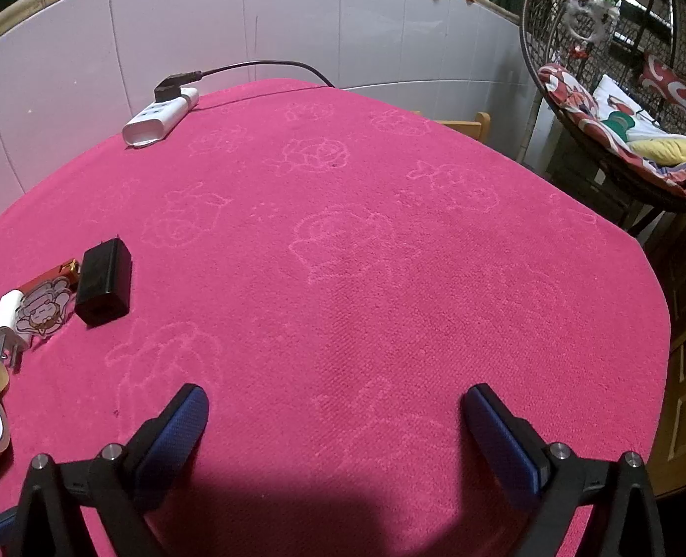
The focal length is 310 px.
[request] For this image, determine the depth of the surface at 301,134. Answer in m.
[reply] 0.25
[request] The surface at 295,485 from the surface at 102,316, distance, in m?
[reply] 0.13
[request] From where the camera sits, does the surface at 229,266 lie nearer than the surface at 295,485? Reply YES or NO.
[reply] NO.
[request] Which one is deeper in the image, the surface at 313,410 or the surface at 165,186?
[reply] surface at 165,186
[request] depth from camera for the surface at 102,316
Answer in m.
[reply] 0.12
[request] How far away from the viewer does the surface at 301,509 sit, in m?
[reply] 0.08
